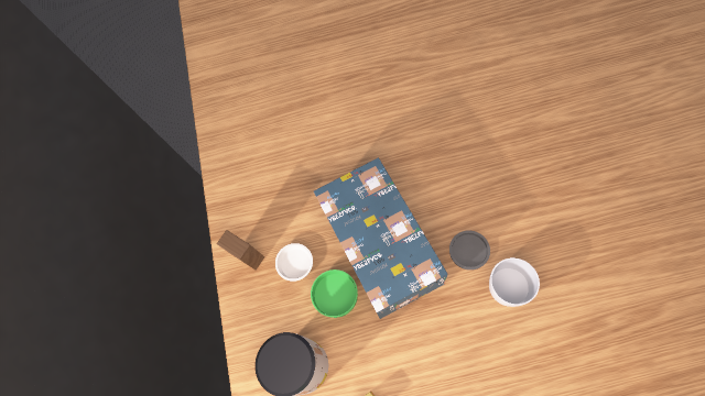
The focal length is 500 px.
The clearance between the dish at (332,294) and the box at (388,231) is 7 millimeters.
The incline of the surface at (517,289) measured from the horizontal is 0 deg.
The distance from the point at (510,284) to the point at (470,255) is 67 millimeters.
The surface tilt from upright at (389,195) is 90 deg.
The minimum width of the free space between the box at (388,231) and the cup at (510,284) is 58 millimeters.
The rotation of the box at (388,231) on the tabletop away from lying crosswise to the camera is 63 deg.
